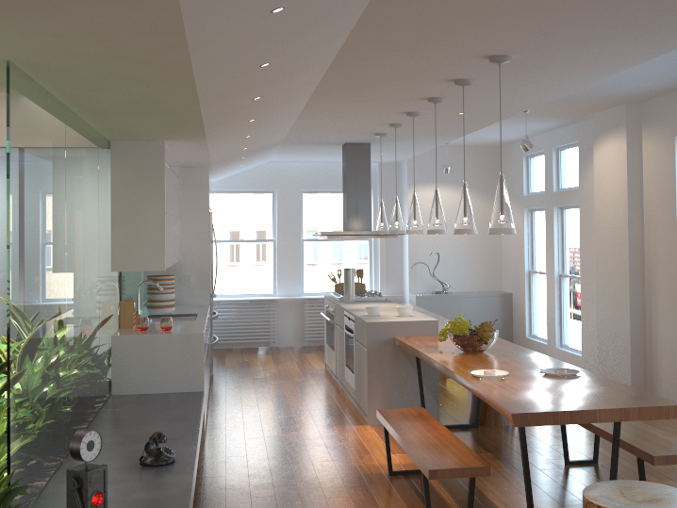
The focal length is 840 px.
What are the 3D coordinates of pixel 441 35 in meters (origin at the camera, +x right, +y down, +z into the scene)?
(0.51, -1.08, 4.06)

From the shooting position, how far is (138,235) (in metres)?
6.31

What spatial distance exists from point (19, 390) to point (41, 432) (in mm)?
511

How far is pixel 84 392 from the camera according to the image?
517 centimetres

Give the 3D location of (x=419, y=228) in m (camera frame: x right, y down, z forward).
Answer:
(0.65, -0.21, 6.70)

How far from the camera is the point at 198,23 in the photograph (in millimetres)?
2857

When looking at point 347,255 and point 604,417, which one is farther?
point 347,255

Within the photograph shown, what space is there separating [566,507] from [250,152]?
5.19 meters

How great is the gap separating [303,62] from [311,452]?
2908 millimetres

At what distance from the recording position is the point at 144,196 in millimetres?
6309

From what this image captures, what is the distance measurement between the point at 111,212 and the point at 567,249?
537 centimetres

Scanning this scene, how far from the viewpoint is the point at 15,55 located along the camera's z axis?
129 inches

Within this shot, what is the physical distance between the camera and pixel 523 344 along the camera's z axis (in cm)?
1064

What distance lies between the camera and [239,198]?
11598mm

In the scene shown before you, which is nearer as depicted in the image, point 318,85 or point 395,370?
point 318,85

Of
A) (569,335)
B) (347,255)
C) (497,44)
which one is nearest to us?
(497,44)

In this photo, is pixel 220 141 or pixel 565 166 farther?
pixel 565 166

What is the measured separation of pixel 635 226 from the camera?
24.7ft

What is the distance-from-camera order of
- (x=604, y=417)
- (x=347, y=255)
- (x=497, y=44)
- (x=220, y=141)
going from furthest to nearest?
(x=347, y=255), (x=220, y=141), (x=497, y=44), (x=604, y=417)

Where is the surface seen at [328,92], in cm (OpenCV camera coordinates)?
(-7, -112, 574)

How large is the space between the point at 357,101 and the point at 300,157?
4.66 m

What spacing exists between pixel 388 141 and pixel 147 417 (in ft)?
14.5

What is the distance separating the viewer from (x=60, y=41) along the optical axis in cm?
306
